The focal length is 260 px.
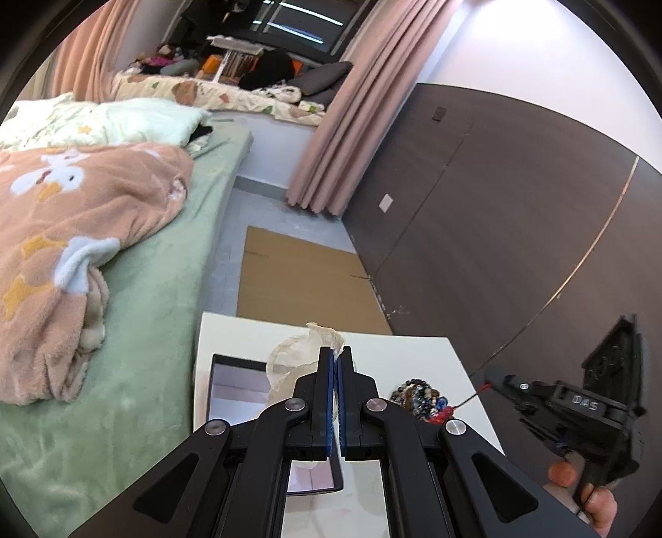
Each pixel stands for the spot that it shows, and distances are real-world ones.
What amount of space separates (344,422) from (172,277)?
32.1 centimetres

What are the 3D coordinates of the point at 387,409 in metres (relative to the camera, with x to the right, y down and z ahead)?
(0.018, 0.045, 0.072)

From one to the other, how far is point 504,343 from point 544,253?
1.001ft

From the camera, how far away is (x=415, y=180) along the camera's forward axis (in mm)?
1202

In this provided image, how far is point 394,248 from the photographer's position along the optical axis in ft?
4.126

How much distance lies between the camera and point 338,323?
103.0 cm

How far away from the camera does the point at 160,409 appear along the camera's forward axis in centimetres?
17.2

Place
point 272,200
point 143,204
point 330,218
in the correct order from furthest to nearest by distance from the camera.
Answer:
point 330,218 → point 272,200 → point 143,204

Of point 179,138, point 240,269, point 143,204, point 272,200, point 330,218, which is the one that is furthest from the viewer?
point 330,218

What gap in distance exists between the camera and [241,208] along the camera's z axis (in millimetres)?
1429

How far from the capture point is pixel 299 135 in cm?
147.3

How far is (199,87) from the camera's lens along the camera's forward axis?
43.17 inches

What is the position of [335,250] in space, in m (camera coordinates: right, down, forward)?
(0.024, -0.107, 1.488)

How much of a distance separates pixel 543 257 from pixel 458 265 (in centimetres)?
35.0

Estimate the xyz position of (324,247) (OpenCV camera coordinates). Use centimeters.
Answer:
(-3.6, -12.3, 147.0)

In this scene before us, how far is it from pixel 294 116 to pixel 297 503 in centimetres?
169.7

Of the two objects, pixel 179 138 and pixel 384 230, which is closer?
pixel 179 138

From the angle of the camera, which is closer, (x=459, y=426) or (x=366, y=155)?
(x=459, y=426)

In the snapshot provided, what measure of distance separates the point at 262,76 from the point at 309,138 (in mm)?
612

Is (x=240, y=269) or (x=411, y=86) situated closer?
(x=240, y=269)

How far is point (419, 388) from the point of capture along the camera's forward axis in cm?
29.1

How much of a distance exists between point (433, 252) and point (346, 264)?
1.756 ft

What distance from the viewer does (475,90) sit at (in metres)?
0.881
